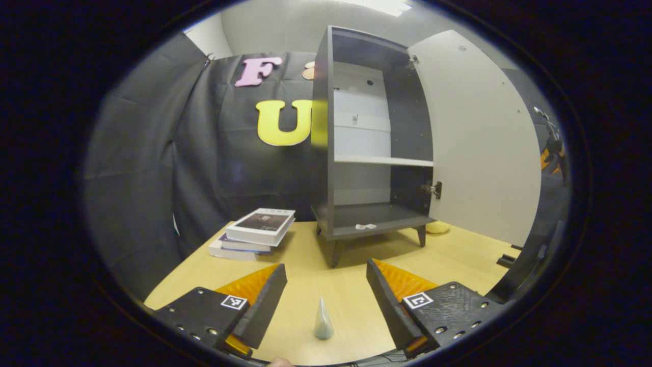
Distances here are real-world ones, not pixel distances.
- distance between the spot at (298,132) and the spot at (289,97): 0.282 m
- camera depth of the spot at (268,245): 0.438 m
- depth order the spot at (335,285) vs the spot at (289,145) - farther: The spot at (289,145)
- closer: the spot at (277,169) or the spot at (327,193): The spot at (327,193)
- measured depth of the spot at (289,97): 0.807 m
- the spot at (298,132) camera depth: 0.802 m
